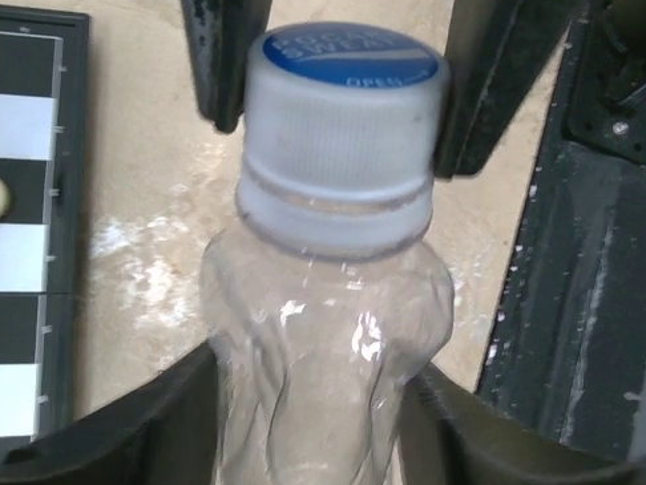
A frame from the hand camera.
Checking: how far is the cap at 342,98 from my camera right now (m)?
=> The depth is 0.066 meters.
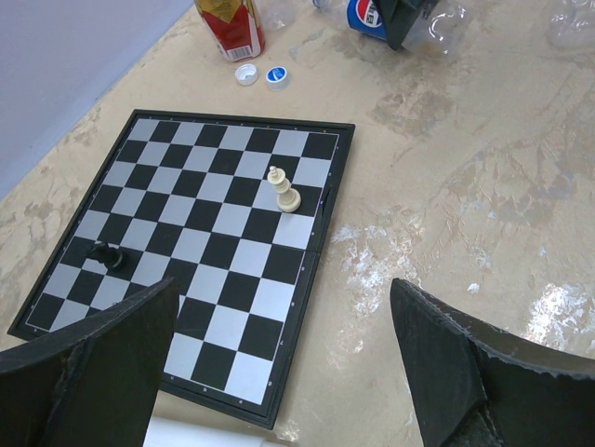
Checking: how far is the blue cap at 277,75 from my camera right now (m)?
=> The depth is 0.480 meters.
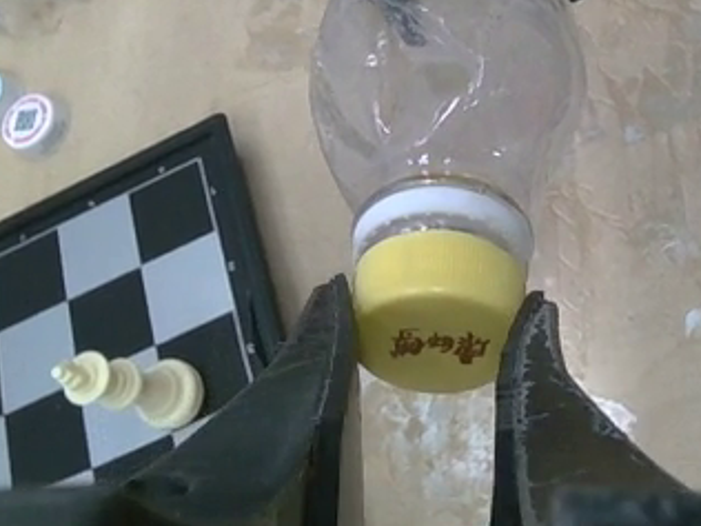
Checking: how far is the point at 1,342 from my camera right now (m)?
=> The depth is 0.389 meters.
